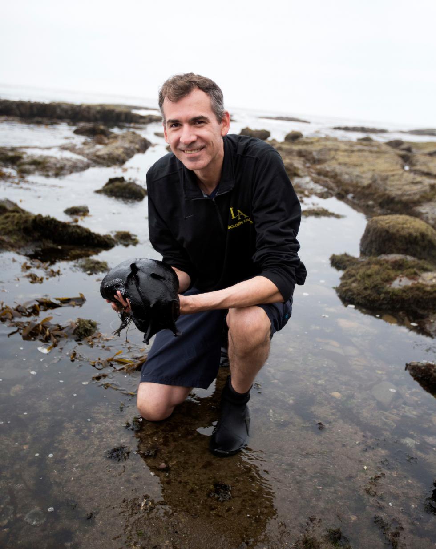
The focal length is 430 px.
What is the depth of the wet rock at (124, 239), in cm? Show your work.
Edge pixels: (113, 234), (138, 243)
True span: about 40.2 cm
Span in the image = sqrt((138 - 113)^2 + (243 - 234)^2) = 27 px
Depth = focal length * true span / span in the image = 430 * 40.2 / 27 = 640.2 cm
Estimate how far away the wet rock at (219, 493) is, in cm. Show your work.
Edge pixels: (208, 494), (231, 494)
True span: about 13.5 cm
Span in the image = 231 - 208 = 23 px
Depth = focal length * true span / span in the image = 430 * 13.5 / 23 = 252.4 cm
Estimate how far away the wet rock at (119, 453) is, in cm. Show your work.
Edge pixels: (105, 455), (130, 451)
True span: about 15.9 cm
Span in the image = sqrt((130 - 105)^2 + (455 - 451)^2) = 25 px
Depth = focal length * true span / span in the image = 430 * 15.9 / 25 = 273.5 cm
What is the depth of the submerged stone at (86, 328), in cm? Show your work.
Edge pixels: (72, 329), (97, 329)
True span: about 22.6 cm
Span in the image = 97 - 72 = 25 px
Depth = focal length * true span / span in the image = 430 * 22.6 / 25 = 388.7 cm
